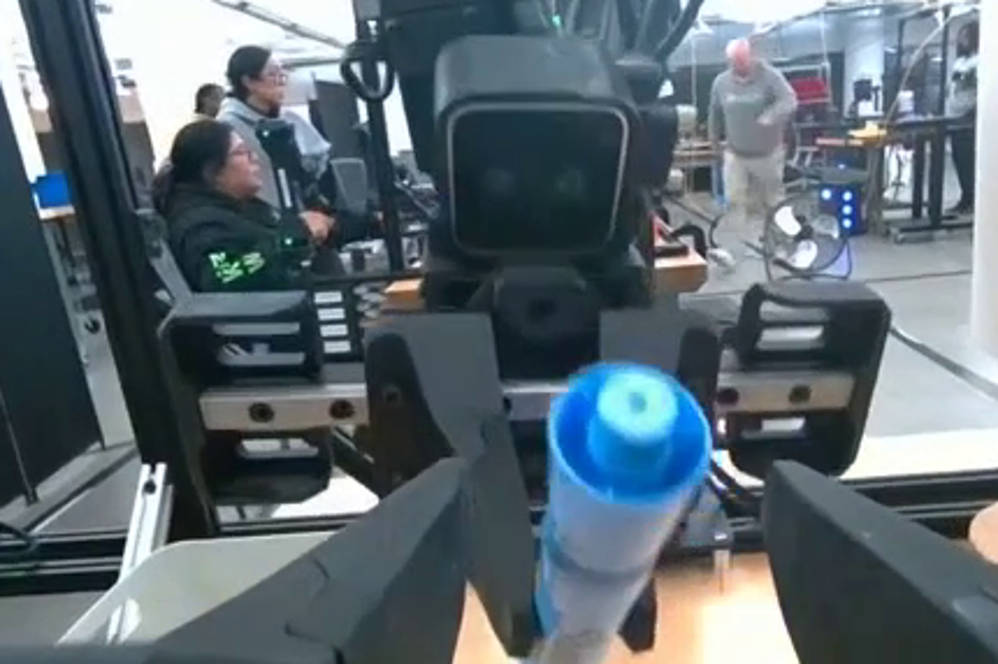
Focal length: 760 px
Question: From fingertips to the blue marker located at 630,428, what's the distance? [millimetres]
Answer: Around 27 millimetres to the blue marker located at 630,428.

